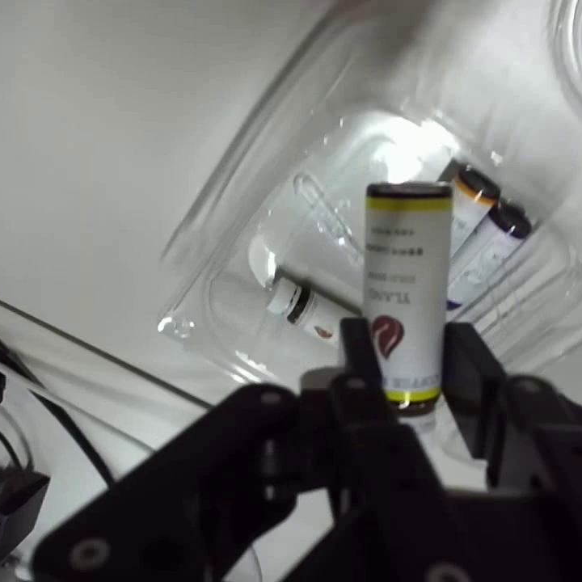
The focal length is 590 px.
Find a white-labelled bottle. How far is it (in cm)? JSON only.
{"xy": [406, 283], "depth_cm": 15.8}
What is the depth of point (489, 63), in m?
0.280
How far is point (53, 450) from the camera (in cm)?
55.5
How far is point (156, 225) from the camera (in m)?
0.366
